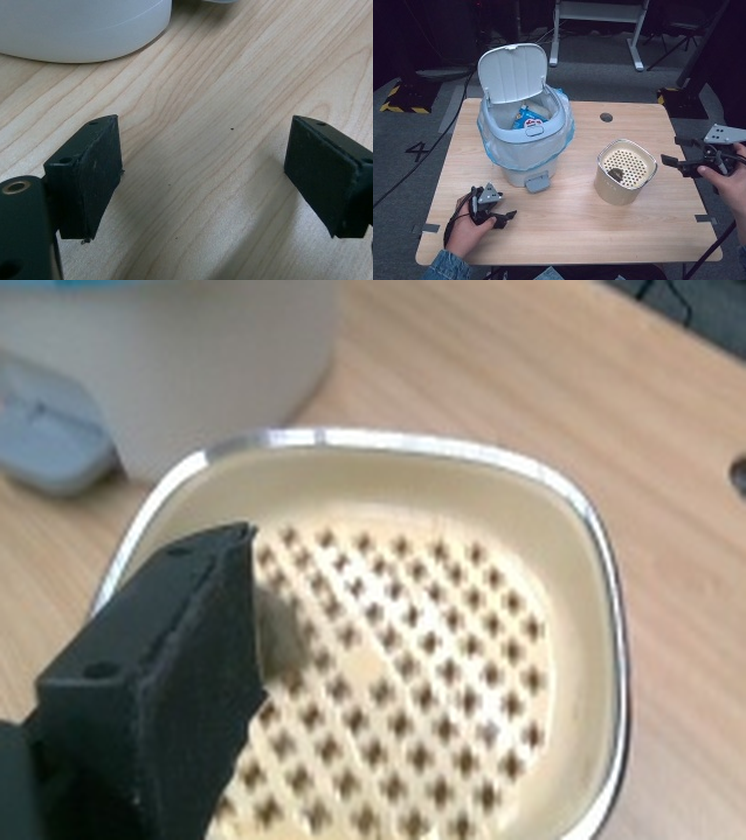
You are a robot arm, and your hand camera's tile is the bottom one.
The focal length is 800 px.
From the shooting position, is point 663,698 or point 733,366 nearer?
point 663,698

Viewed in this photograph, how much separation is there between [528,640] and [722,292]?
5.832ft

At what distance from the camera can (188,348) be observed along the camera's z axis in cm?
36.4

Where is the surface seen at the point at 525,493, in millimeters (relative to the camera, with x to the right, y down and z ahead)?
(50, -22, 256)

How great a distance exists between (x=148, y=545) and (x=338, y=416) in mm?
243

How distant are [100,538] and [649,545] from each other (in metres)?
0.278

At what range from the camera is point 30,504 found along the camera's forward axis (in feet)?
1.383

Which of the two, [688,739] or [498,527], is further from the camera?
[688,739]

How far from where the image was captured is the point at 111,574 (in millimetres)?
231

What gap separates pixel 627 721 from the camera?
0.199 metres

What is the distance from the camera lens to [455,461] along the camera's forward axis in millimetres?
261

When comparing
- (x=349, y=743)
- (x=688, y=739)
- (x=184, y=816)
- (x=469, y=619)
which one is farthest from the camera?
(x=688, y=739)

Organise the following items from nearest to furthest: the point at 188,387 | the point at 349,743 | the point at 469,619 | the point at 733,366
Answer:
the point at 349,743
the point at 469,619
the point at 188,387
the point at 733,366

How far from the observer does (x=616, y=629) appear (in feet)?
0.711

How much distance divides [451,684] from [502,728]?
0.020 meters

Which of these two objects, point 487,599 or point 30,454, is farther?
point 30,454

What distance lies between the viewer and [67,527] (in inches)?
16.22

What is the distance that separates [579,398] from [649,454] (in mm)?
59

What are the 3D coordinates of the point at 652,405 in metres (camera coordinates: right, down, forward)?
(0.174, -0.095, 0.474)

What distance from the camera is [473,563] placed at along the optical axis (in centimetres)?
26.3

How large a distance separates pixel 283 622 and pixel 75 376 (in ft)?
0.642

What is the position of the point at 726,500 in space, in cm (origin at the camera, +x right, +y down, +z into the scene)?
(19.6, -3.2, 42.3)

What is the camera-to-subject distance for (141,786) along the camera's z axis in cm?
7.0
